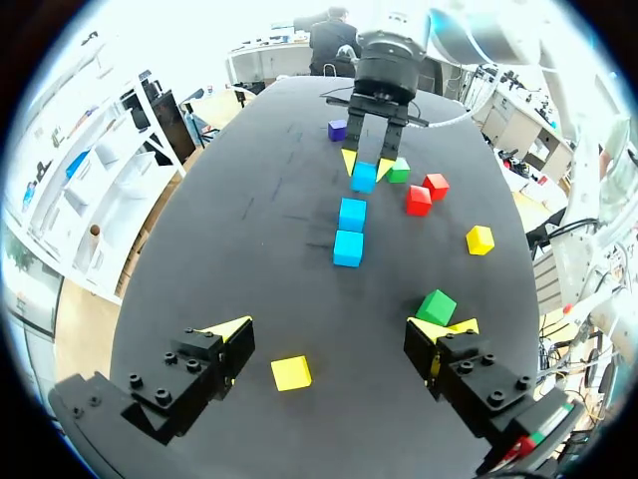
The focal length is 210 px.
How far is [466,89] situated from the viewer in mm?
1488

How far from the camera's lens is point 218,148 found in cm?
37.0

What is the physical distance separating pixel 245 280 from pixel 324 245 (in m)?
0.107

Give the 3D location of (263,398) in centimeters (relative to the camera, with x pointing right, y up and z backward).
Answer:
(-7.0, -16.6, -17.3)

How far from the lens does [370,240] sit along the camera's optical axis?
26.4cm

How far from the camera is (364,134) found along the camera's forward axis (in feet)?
1.249

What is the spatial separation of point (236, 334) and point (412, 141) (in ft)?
1.461

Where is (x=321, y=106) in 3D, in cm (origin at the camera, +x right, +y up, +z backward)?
(-1.8, 34.6, -44.6)

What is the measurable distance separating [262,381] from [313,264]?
0.489 ft

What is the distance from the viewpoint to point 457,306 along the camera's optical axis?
0.721ft

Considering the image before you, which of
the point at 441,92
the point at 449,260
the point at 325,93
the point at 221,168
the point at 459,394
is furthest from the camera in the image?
the point at 441,92

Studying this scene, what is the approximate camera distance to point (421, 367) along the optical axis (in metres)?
0.077

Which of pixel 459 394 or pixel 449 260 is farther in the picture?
pixel 449 260

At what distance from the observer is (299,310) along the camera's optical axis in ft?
0.730

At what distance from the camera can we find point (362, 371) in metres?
0.190

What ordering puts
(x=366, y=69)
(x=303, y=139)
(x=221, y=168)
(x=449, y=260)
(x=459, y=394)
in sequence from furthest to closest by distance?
(x=303, y=139) > (x=221, y=168) > (x=449, y=260) > (x=366, y=69) > (x=459, y=394)

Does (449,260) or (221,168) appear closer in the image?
(449,260)

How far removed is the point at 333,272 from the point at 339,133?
0.262 m

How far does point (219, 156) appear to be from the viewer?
0.355 m

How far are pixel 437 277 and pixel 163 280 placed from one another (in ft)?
1.233

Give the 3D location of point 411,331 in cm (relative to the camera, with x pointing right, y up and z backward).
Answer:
(4.2, -4.5, -9.5)

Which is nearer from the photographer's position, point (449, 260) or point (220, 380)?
point (220, 380)

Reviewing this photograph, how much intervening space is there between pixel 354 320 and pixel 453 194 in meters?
0.267
